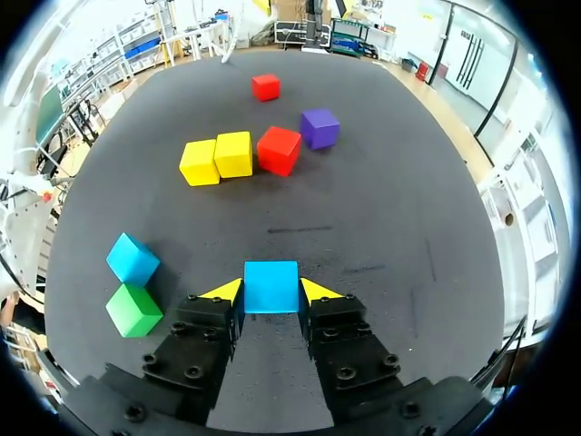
Question: For my lab report, what is the width of the blue cube seen at x=270, y=282 in centimetres? Format: JSON
Answer: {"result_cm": 3}

Question: Could you estimate how far the blue cube seen at x=270, y=282 is from the camera in centimetres? Format: JSON
Answer: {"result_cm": 10}

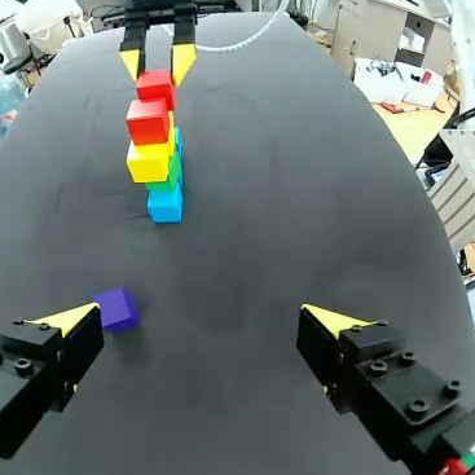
Question: For my lab report, what is the width of the yellow cube seen at x=148, y=161 in centimetres? Format: JSON
Answer: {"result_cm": 4}

Question: Could you estimate how far the green cube seen at x=155, y=187 is from the camera in centimetres? Format: JSON
Answer: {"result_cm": 27}

